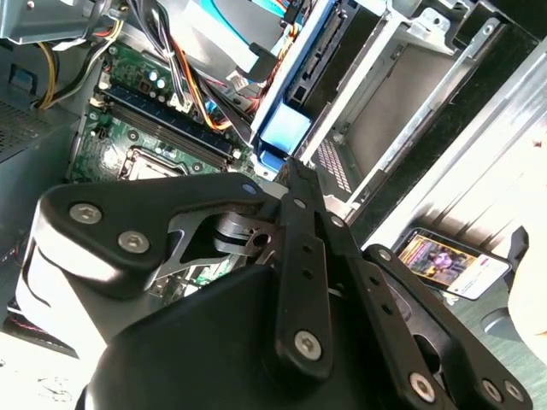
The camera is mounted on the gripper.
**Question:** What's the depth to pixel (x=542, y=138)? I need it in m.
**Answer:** 0.369 meters.

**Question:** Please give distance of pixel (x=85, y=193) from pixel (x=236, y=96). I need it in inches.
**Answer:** Roughly 9.5 inches.

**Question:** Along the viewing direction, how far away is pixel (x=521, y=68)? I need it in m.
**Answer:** 0.337 meters, roughly.

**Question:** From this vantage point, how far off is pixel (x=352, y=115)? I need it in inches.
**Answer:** I'd estimate 14.1 inches.

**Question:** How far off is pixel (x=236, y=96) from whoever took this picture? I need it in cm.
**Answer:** Maybe 29.9 centimeters.

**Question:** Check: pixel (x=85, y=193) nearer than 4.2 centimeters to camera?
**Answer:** Nope

